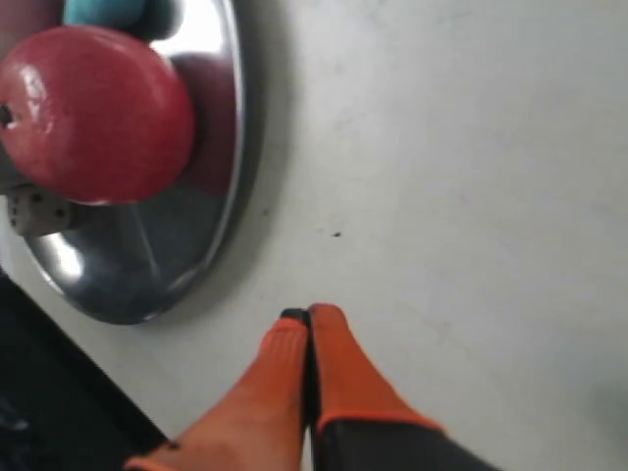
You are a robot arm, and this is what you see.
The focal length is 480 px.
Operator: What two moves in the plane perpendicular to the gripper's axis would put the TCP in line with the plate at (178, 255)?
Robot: 6.9 centimeters left / 3.7 centimeters down
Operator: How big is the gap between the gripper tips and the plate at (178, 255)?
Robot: 15.2 centimeters
